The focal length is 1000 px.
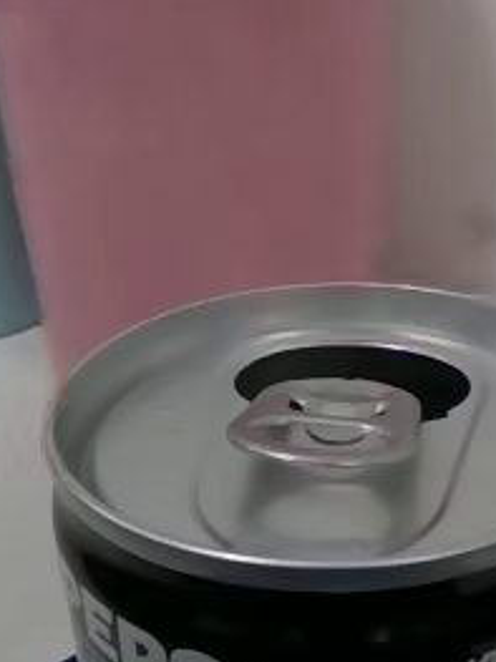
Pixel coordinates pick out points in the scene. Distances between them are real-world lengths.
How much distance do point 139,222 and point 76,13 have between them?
0.074 m

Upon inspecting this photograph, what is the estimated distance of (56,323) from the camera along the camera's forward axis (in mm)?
411

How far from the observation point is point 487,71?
0.421 m

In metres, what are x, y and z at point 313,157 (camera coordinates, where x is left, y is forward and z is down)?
(-0.024, 0.354, -0.062)

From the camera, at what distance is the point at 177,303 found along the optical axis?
0.370 metres

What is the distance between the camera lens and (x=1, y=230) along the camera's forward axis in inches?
18.29

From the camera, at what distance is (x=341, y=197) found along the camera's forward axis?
370 mm

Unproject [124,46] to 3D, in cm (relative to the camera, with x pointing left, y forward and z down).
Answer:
(3.9, 32.3, -9.2)

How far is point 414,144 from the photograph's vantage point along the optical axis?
0.456 metres

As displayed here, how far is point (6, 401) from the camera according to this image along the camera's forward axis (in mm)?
440

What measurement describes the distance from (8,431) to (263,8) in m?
0.205

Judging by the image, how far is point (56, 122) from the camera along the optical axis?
34.8 cm

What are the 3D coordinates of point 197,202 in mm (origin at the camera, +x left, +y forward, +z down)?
(17, 350, -45)

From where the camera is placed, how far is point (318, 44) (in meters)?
0.334
